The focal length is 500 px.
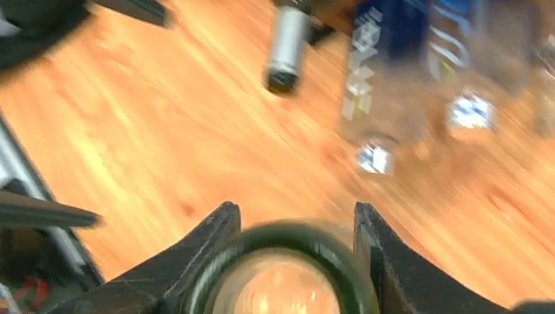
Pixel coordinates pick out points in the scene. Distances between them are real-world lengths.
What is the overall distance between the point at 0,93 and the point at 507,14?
629mm

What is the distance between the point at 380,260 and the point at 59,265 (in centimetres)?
54.4

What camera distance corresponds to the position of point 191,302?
0.086 m

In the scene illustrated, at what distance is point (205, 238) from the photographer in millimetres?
115

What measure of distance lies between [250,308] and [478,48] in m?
0.320

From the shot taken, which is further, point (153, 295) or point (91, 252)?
point (91, 252)

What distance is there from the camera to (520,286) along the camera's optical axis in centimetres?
44.9

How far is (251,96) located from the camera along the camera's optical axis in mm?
593

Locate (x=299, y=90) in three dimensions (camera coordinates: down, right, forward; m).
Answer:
(-0.077, 0.027, 0.580)

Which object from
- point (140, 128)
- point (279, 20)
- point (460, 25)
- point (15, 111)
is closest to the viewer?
point (460, 25)

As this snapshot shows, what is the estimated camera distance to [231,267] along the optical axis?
3.60 inches

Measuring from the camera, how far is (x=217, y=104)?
1.969ft

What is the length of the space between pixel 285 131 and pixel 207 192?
11.0cm

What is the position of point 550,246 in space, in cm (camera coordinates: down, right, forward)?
(8.5, 25.7, 45.3)

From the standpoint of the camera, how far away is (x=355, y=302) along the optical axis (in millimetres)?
87

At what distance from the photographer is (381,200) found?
1.675 feet

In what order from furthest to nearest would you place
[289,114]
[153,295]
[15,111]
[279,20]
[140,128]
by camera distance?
[15,111] > [140,128] > [289,114] > [279,20] > [153,295]

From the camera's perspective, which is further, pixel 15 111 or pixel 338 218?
pixel 15 111

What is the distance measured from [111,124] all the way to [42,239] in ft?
0.501

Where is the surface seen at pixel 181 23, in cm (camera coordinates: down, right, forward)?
(-17.2, -12.2, 65.7)

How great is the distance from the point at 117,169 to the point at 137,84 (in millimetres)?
112

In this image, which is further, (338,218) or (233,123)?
(233,123)

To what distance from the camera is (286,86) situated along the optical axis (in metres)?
0.403
